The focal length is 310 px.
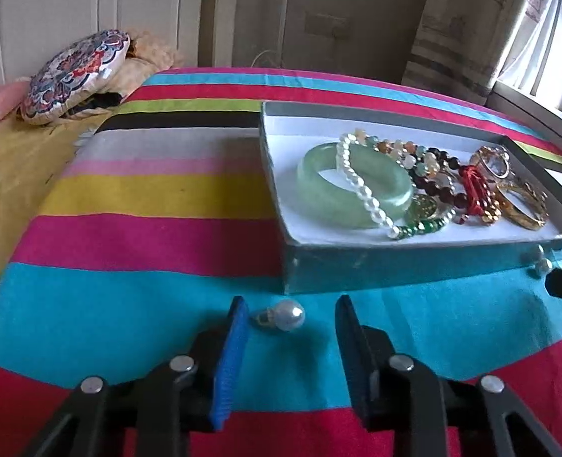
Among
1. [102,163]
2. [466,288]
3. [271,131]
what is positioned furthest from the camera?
[271,131]

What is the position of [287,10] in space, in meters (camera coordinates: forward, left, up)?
(0.886, -0.015, 0.766)

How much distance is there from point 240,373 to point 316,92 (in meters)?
0.371

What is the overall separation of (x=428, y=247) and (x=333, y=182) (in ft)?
0.234

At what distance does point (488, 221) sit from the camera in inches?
7.42

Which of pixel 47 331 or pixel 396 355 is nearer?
pixel 396 355

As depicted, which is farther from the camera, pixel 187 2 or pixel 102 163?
pixel 187 2

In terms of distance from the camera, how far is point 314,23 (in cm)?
92.6

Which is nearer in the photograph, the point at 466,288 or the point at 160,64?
the point at 466,288

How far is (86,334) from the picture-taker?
0.112 metres

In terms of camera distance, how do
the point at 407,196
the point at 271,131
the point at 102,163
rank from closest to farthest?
1. the point at 407,196
2. the point at 102,163
3. the point at 271,131

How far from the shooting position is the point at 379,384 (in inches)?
2.82

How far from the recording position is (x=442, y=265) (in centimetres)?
14.2

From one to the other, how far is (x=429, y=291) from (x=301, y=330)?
7.4cm

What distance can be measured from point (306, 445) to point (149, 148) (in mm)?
236

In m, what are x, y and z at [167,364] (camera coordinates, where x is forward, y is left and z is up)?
(0.075, 0.032, -0.037)

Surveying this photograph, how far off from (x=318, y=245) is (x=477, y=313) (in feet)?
0.333

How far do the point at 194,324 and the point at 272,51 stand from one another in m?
1.084

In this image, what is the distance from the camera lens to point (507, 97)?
0.592 metres

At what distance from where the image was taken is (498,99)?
2.046 feet

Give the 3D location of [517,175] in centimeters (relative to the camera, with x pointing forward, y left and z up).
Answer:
(26.2, -26.1, 5.9)

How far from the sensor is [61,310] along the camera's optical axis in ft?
0.385

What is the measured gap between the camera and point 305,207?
18.6 centimetres
